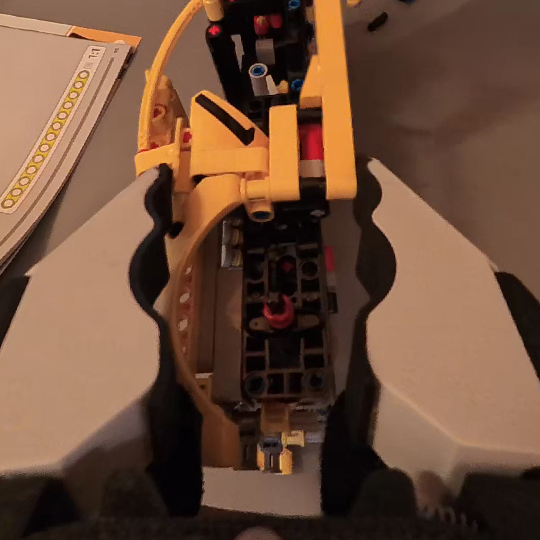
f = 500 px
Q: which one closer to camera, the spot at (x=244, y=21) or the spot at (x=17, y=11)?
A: spot at (x=244, y=21)
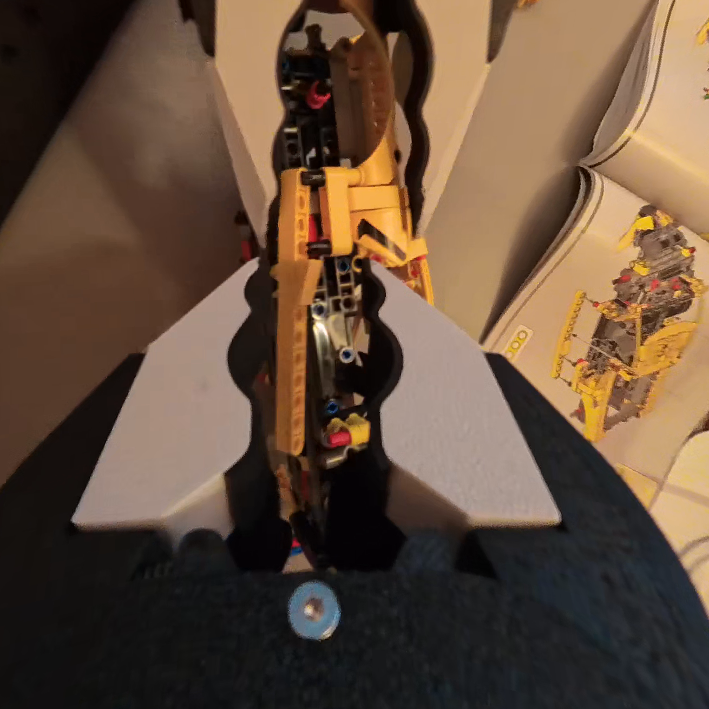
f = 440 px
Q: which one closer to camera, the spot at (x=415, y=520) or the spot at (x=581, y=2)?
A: spot at (x=415, y=520)
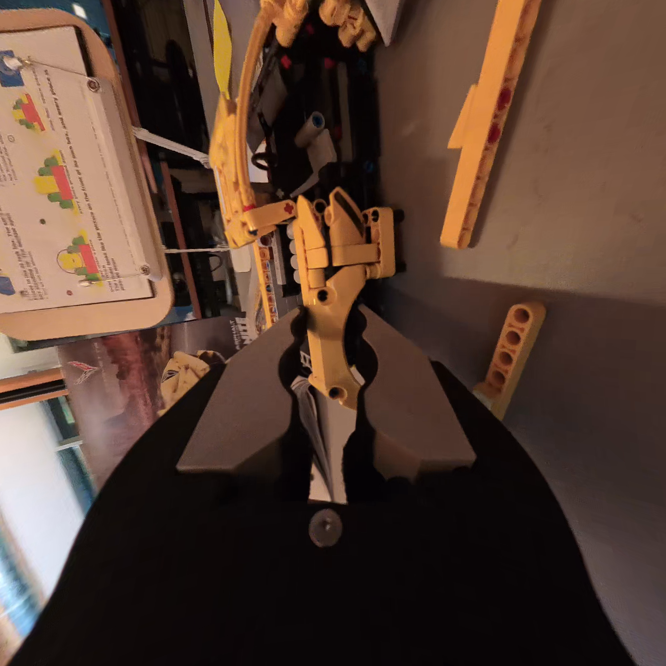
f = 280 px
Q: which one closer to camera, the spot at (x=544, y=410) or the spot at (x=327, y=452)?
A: spot at (x=544, y=410)
